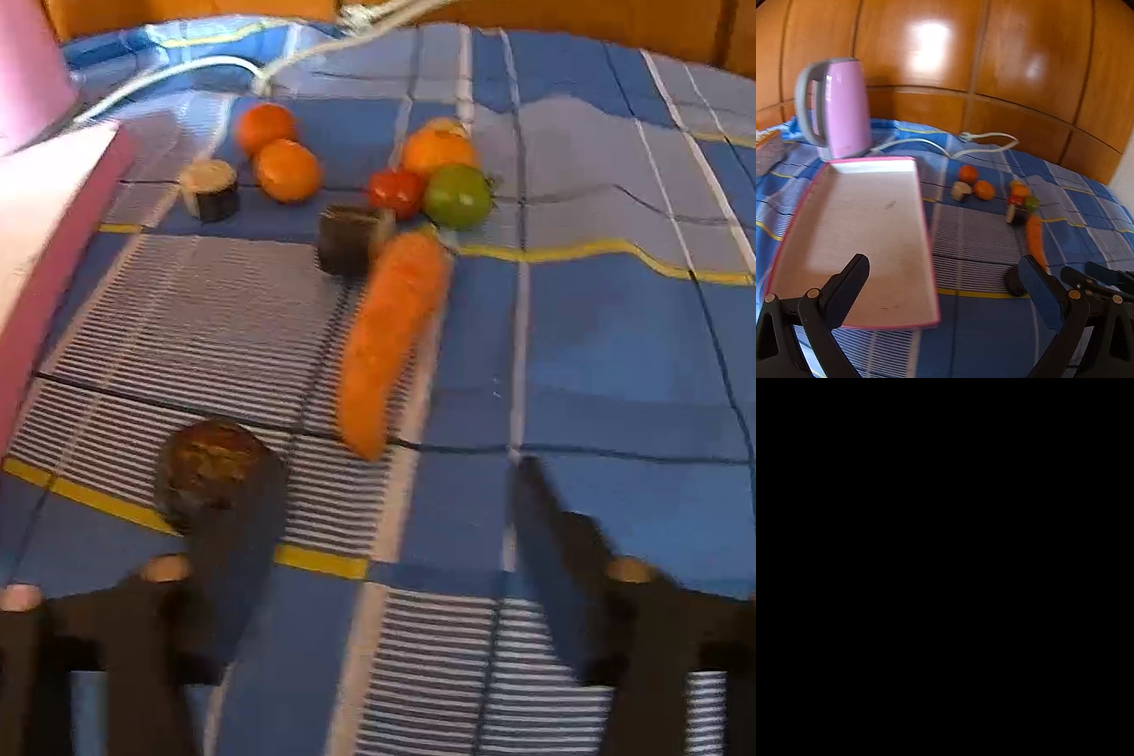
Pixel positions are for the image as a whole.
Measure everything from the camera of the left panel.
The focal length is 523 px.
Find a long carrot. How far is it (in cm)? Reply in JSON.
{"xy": [391, 334], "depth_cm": 19.4}
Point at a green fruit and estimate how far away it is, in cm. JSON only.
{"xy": [458, 194], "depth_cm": 24.8}
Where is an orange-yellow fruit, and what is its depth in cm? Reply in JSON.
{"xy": [441, 150], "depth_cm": 26.7}
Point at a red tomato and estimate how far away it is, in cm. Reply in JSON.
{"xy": [396, 190], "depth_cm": 26.0}
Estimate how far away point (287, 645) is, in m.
0.134
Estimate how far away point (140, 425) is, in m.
0.189
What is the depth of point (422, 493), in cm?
16.7
